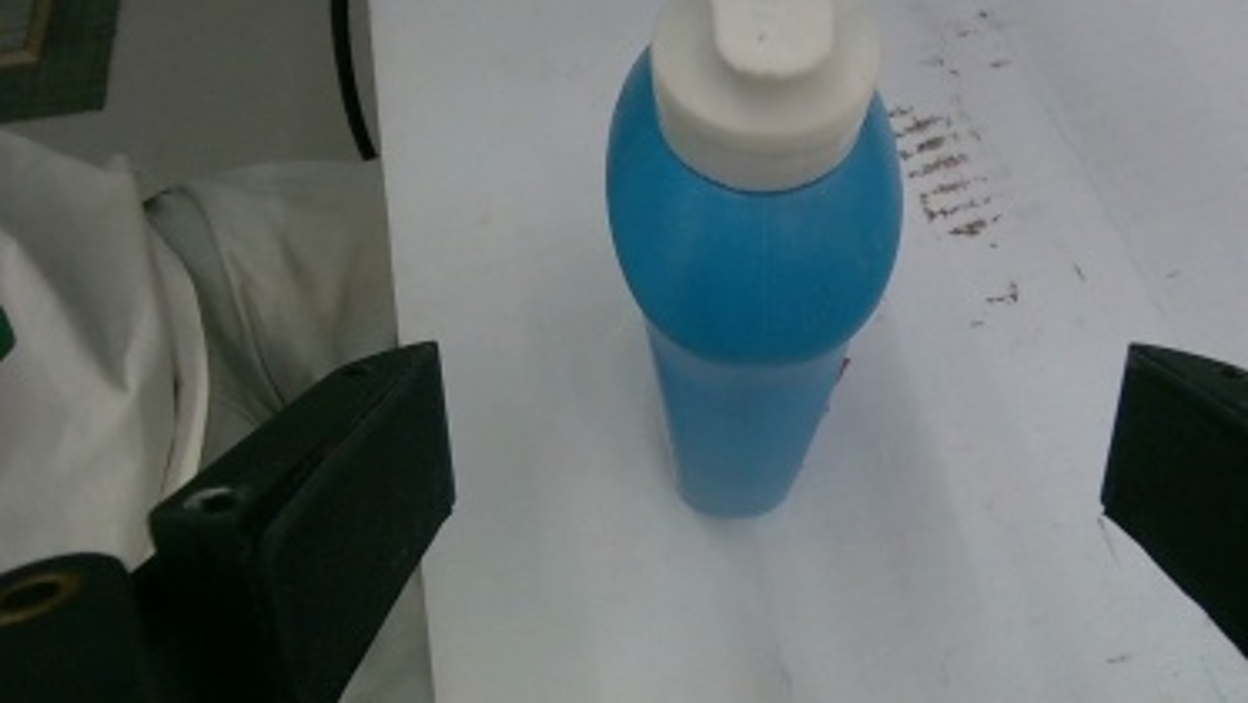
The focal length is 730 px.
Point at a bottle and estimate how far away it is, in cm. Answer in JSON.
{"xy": [751, 155], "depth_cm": 10.0}
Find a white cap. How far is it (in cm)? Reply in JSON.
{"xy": [764, 48], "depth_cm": 8.9}
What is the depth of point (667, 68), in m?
0.097
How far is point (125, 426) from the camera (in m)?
0.341
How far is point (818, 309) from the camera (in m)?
0.116
